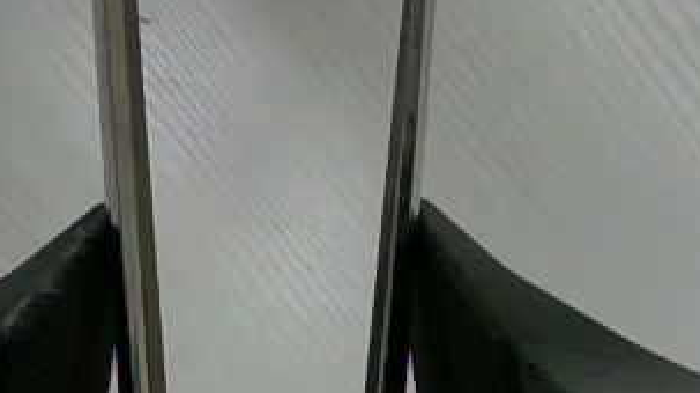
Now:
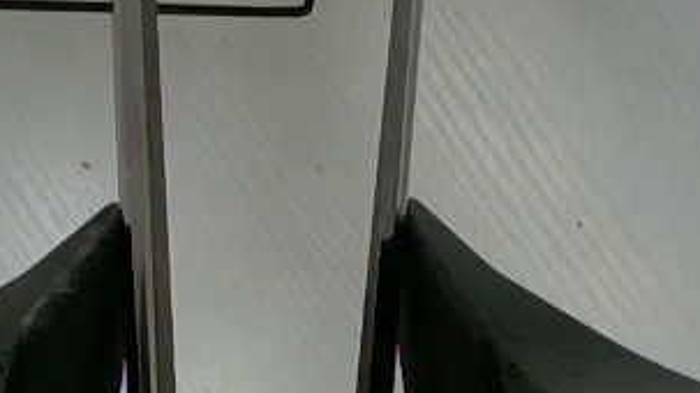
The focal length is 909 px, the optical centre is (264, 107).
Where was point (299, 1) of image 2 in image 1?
out of view
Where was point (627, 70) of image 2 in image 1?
out of view
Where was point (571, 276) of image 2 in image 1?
out of view
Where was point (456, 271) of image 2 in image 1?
on the gripper
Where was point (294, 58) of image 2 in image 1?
out of view
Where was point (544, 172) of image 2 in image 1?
out of view
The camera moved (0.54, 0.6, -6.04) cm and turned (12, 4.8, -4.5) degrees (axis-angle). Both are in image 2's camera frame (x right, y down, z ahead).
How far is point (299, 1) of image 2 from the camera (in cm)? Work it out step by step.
In image 1: out of view, so can't triangulate
Depth ≈ 31.3 cm
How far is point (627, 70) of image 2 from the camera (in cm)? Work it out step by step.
In image 1: out of view, so can't triangulate
Depth ≈ 32.5 cm
